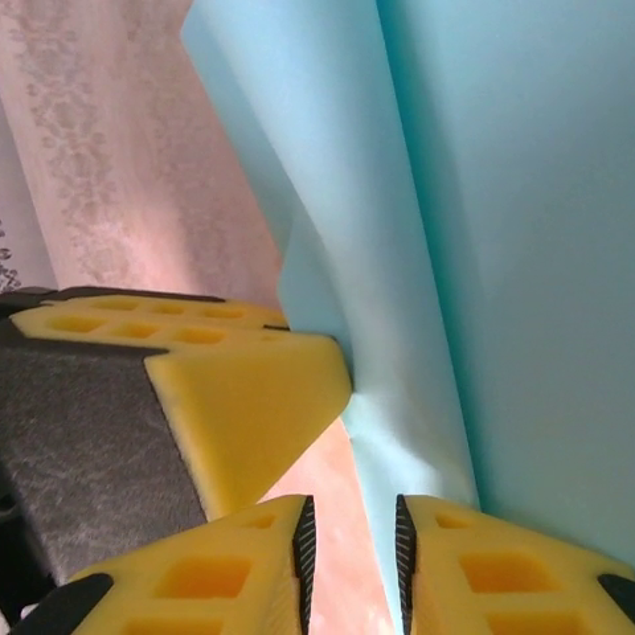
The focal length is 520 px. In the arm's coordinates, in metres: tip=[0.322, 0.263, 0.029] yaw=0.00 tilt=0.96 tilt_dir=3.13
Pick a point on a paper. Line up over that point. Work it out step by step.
Paper: pixel (565, 265)
Going straight down, the gripper lands at: (418, 486)
Gap right in the picture ≈ 0.021 m
Gap up in the picture ≈ 0.050 m
Picture right, in the arm's axes = (cos(yaw), sin(yaw)) = (cos(0.00), sin(0.00)) = (1.000, 0.000)
Picture up, in the arm's axes = (-sin(yaw), cos(yaw)) = (0.000, 1.000)
Move = gap right × picture right + gap up × picture up = 0.021 × (1.000, 0.000) + 0.050 × (0.000, 1.000) = (0.021, 0.050) m
Goal = tip + move = (0.322, 0.263) + (0.021, 0.050) = (0.343, 0.313) m
Distance to move = √(0.021² + 0.050²) = 0.054 m
Lined up before moving (within 0.02 m)? 0.054 ≥ 0.02, so no
